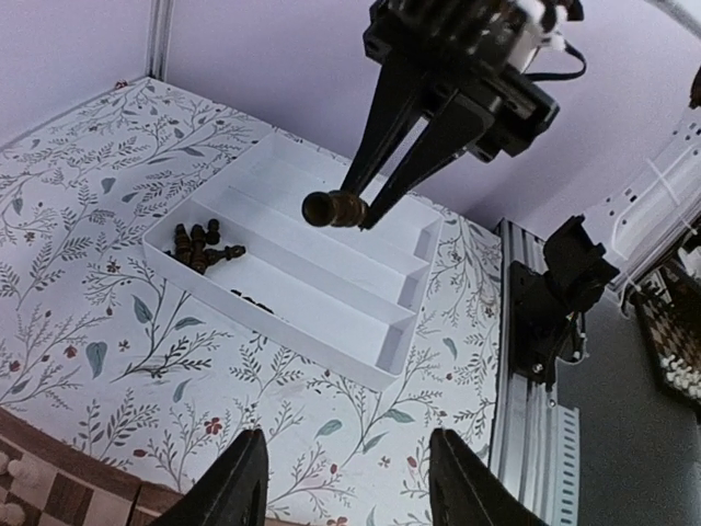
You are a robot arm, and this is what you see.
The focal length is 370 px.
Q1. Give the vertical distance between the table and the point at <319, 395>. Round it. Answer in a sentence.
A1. Its height is 0.00 meters.

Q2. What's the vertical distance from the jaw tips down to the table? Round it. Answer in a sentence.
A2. I'd estimate 0.20 meters.

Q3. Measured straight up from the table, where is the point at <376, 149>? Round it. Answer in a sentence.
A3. It's 0.22 meters up.

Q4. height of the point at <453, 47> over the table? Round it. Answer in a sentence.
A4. It's 0.27 meters up.

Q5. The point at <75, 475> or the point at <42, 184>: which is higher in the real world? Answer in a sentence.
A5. The point at <75, 475> is higher.

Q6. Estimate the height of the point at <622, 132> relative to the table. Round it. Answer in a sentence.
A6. Its height is 0.25 meters.

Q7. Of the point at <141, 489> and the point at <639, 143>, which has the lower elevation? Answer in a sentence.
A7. It's the point at <141, 489>.

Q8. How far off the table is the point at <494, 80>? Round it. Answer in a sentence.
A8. It's 0.27 meters up.

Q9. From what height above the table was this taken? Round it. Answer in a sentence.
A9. It's 0.29 meters up.

